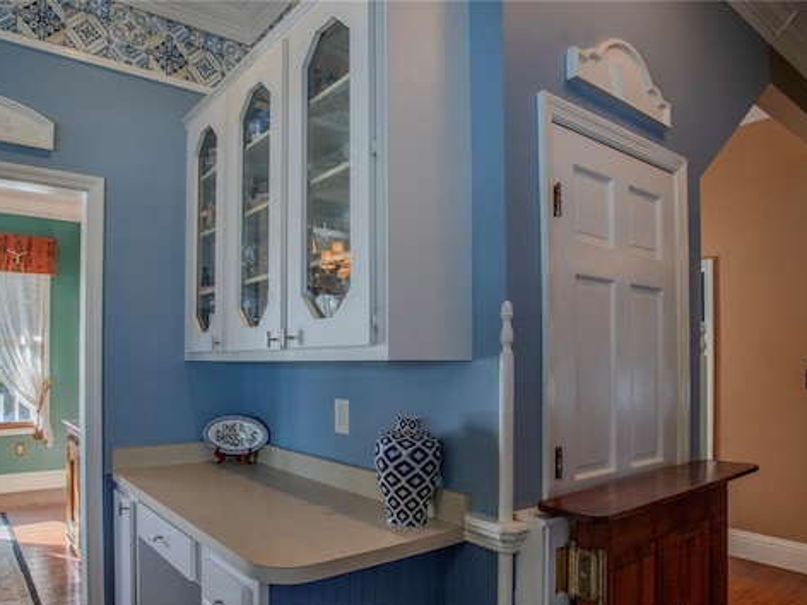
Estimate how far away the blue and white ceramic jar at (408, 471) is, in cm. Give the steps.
Edges: (408, 416), (408, 527)
Physical size ≈ 30.4 cm
Size in pixels = 527 − 416 = 111 px
Focal length ≈ 580 px
Depth = focal length × physical size / size in pixels = 580 × 30.4 / 111 = 158.8 cm
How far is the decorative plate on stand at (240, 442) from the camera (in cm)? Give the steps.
Edges: (203, 438), (269, 438)
Physical size ≈ 29.2 cm
Size in pixels = 269 − 203 = 66 px
Depth = focal length × physical size / size in pixels = 580 × 29.2 / 66 = 256.6 cm
